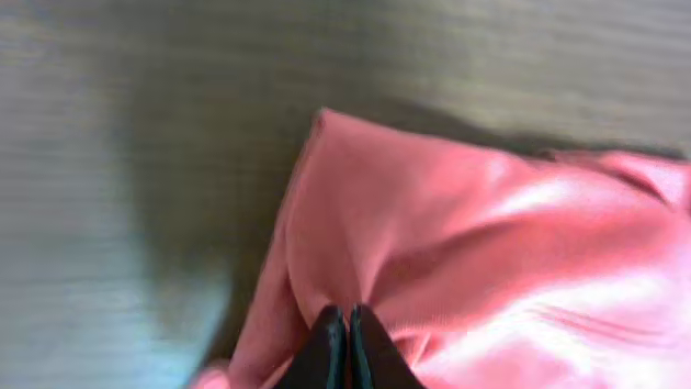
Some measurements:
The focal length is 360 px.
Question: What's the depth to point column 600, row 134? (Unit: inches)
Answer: 6

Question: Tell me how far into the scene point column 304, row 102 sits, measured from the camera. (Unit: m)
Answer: 0.11

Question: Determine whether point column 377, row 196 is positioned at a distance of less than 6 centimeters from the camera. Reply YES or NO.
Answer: NO

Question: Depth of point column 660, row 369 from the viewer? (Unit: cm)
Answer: 15

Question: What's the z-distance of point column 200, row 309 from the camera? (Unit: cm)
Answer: 11

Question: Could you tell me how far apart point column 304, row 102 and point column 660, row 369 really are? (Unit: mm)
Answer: 187

